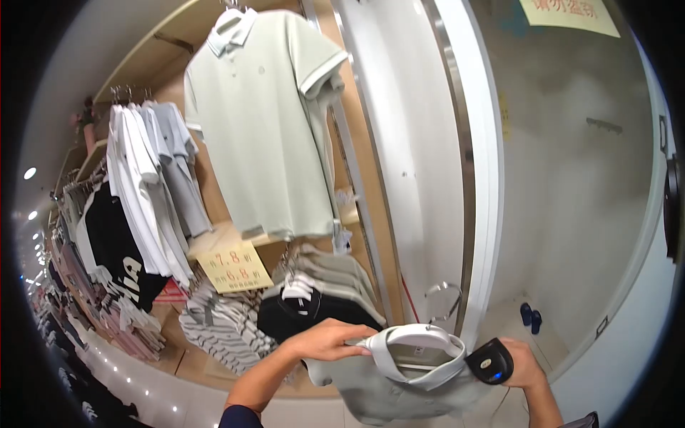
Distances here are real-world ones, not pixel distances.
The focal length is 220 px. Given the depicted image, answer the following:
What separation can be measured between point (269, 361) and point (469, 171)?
0.660m

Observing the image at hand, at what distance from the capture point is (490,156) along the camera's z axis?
1.516ft

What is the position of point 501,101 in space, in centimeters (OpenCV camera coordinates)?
(87.8, -62.0, 91.3)

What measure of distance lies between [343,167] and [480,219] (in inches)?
23.88

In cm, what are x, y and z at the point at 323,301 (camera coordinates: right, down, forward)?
(-9.5, 34.7, 76.6)

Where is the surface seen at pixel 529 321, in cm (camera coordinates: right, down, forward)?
(165.3, 103.3, 127.3)

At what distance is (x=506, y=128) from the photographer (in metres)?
0.999

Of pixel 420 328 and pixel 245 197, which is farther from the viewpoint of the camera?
pixel 245 197

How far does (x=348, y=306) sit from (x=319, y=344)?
0.506m

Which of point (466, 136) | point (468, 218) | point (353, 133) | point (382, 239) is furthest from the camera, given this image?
point (382, 239)

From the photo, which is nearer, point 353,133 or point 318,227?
point 318,227

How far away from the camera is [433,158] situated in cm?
95.7

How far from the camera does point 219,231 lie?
0.875m

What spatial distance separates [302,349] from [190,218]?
2.930 ft

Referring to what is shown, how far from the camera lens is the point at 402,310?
1.331 m

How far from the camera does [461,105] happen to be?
18.28 inches

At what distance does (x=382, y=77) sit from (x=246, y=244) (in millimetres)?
923

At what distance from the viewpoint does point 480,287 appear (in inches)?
25.85

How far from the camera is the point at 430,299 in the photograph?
133.2 centimetres

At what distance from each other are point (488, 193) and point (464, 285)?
39.1 centimetres

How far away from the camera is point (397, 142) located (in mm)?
1006

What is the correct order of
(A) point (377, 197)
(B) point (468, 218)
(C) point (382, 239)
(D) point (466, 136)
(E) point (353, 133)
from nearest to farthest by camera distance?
(D) point (466, 136) < (B) point (468, 218) < (E) point (353, 133) < (A) point (377, 197) < (C) point (382, 239)
